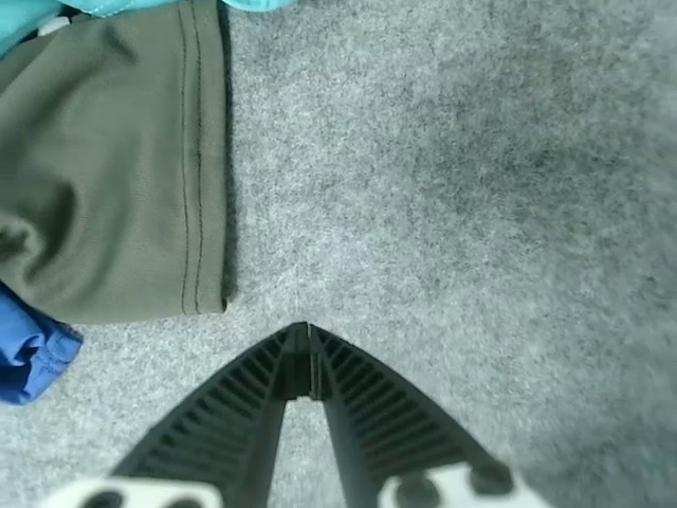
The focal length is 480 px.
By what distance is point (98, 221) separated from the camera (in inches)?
9.07

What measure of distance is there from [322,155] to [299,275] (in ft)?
0.19

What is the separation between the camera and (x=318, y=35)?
8.25 inches

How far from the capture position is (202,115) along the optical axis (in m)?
0.21

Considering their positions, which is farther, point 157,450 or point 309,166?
point 309,166

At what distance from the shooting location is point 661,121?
0.631 ft

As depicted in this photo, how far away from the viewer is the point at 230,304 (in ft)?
0.76

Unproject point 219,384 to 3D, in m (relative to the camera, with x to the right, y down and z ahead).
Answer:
(-0.026, 0.028, 0.104)

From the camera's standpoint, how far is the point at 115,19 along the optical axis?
21.1 centimetres

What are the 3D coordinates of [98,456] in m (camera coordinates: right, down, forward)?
(-0.127, 0.108, 0.256)

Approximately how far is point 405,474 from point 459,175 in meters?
0.15

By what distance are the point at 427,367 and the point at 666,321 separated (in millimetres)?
101

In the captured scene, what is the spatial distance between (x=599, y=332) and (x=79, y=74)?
0.827 ft

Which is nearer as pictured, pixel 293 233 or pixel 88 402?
pixel 293 233

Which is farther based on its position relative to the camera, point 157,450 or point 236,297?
point 236,297

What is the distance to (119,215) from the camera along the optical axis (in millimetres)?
225

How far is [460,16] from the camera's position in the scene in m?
0.20
